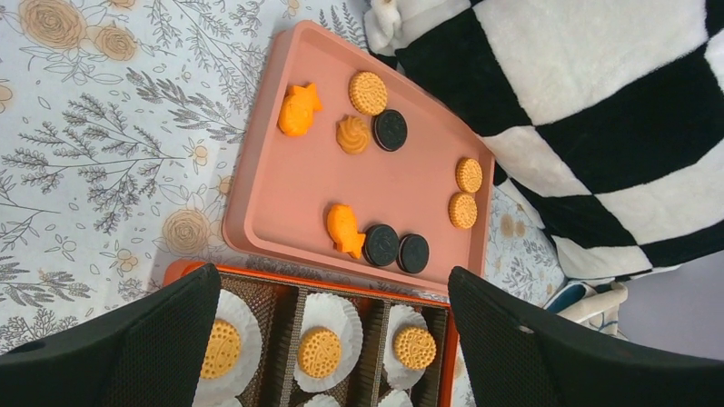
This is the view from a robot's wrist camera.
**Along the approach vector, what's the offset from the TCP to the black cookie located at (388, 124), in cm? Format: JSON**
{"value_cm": 28.5}

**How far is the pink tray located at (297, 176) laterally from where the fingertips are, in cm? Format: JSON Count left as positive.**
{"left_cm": 4.0}

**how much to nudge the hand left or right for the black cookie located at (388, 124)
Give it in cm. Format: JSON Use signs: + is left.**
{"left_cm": -5.6}

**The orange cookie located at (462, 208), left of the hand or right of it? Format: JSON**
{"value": "right"}

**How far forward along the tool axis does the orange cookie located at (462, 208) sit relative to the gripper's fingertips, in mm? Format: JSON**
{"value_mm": 263}

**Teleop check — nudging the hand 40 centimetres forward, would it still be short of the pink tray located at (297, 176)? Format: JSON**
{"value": false}

